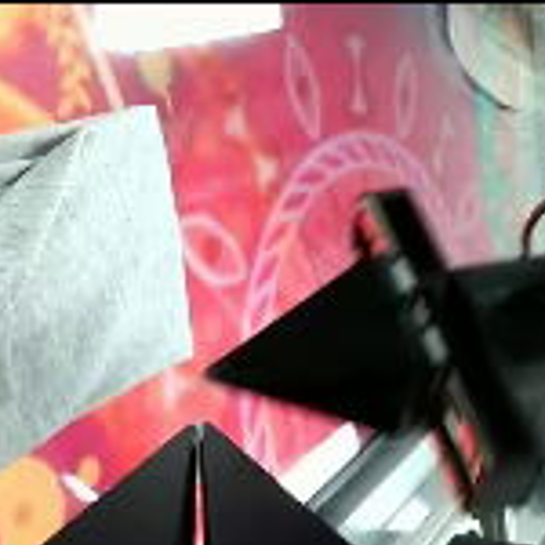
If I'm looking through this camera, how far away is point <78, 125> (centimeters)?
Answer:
That's 48.1 centimeters.
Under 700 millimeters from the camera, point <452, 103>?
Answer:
no
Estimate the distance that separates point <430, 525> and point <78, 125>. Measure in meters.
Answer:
I get 0.560 meters.
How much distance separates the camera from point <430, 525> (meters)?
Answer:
Estimated at 0.853 meters.
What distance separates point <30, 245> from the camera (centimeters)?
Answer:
That's 44.7 centimeters.
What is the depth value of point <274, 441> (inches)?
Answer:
Maybe 25.4 inches.
